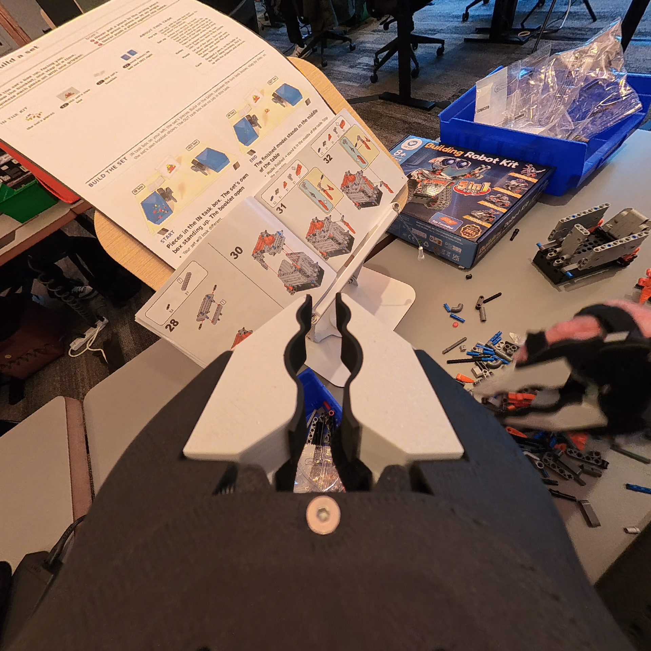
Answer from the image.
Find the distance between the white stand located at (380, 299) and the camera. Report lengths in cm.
roughly 50.0 centimeters
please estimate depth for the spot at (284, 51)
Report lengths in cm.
roughly 368.6 centimeters
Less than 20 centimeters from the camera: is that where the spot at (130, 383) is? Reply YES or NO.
NO
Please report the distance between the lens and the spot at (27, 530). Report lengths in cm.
roughly 41.6 centimeters
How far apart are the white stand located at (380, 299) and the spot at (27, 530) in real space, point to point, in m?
roughly 0.666 meters
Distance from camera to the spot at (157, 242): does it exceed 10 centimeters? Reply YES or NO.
YES
